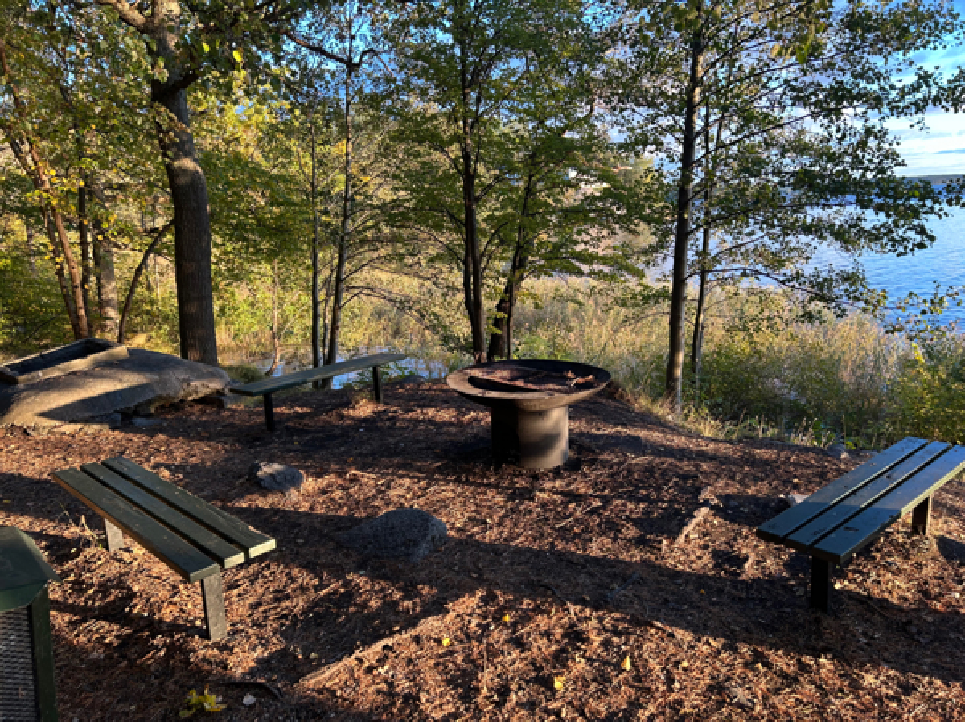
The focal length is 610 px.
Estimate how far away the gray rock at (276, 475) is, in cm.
418.8
